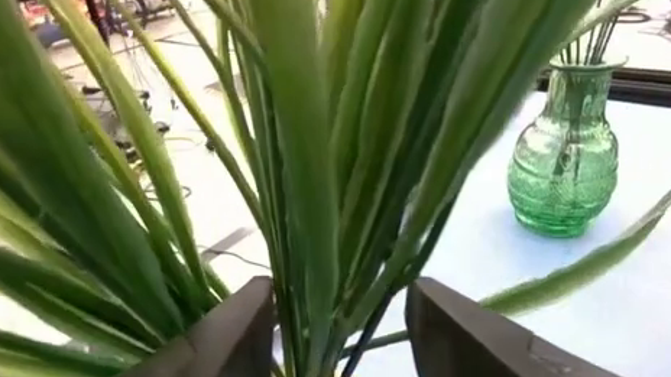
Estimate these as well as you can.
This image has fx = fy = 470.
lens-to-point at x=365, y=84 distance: 0.091 metres
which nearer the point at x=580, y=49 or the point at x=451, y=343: The point at x=451, y=343
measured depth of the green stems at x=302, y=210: 0.089 metres
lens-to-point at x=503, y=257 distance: 0.360 metres
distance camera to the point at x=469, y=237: 0.384 metres
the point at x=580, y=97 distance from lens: 0.333 metres
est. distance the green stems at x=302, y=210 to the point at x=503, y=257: 0.305 metres
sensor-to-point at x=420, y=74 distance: 0.088 metres
